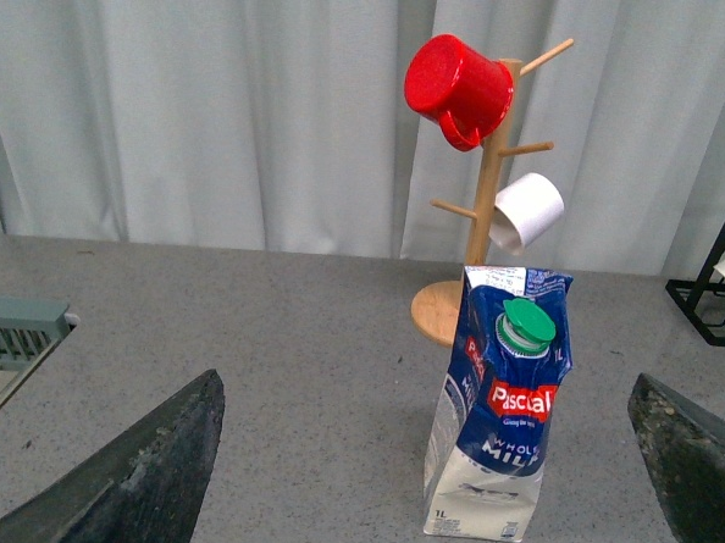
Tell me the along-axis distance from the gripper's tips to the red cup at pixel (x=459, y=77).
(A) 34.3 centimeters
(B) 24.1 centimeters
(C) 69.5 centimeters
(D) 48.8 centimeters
(A)
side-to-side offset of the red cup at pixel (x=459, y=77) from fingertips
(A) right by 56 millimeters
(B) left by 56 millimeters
(A)
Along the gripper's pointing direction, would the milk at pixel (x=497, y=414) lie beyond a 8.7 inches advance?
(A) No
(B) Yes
(A)
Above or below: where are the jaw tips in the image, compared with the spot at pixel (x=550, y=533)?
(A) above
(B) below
(A)
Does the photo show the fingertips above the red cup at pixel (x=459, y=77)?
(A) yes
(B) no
(B)
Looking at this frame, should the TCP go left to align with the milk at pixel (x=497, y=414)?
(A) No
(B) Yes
(A)
